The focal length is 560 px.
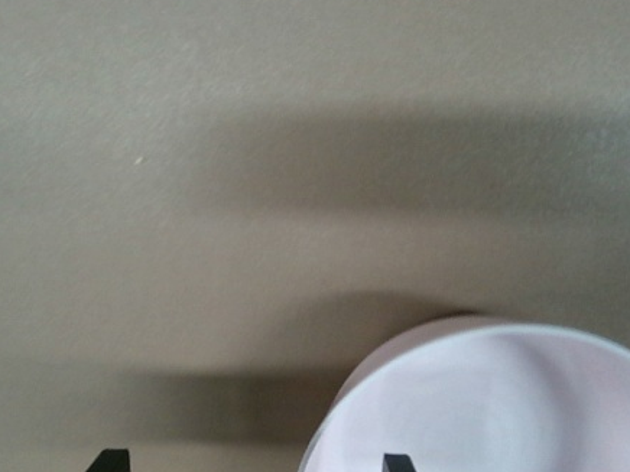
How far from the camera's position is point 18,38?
172 mm

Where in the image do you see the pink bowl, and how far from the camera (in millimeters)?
(518, 468), 192 millimeters

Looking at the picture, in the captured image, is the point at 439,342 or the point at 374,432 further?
the point at 374,432

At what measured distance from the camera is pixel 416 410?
0.189 meters

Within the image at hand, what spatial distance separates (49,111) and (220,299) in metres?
0.080

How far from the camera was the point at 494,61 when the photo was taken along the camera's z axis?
174 millimetres

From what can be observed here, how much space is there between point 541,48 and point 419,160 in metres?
0.048

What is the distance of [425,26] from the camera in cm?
17.3

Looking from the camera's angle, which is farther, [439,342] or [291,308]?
[291,308]

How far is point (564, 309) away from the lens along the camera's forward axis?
186 mm

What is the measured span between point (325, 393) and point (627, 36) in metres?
0.144

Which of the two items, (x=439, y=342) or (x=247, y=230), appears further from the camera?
(x=247, y=230)

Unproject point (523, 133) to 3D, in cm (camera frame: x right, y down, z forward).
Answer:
(6.4, -3.1, 17.7)

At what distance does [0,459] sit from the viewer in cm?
19.3

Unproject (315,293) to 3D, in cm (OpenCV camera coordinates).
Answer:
(0.0, 1.9, 18.4)

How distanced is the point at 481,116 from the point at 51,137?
135 mm

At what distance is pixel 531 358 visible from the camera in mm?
186

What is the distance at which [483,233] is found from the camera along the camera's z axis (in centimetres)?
18.2
